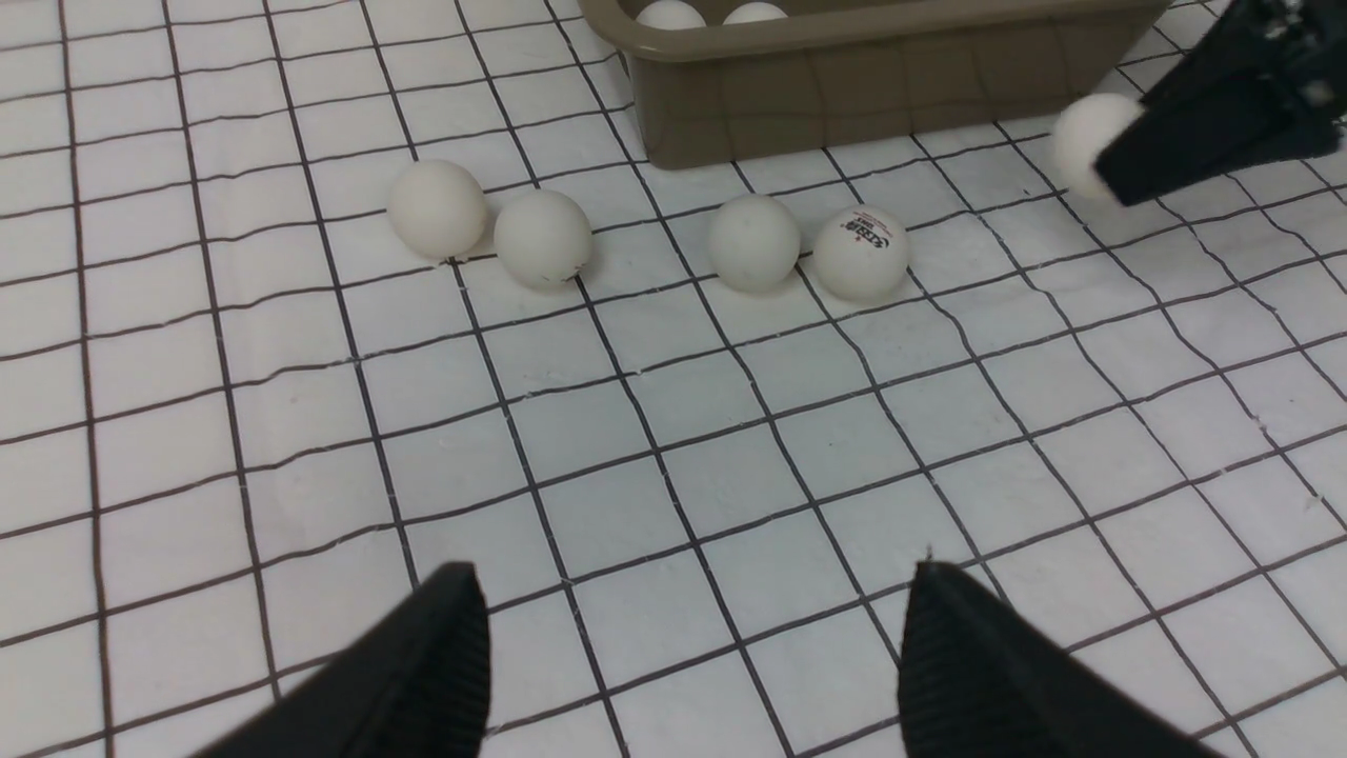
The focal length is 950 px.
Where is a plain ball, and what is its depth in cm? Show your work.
Location: (437, 198)
Opposite edges: (402, 173), (474, 245)
Size in the image = sqrt((474 - 402)^2 + (245 - 173)^2) = 102 px
Actual size ≈ 4.1 cm
Depth = focal length * actual size / size in the image = 950 * 4.1 / 102 = 38.2 cm
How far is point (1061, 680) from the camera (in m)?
0.086
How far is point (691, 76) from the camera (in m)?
0.399
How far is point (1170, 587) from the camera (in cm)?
35.3
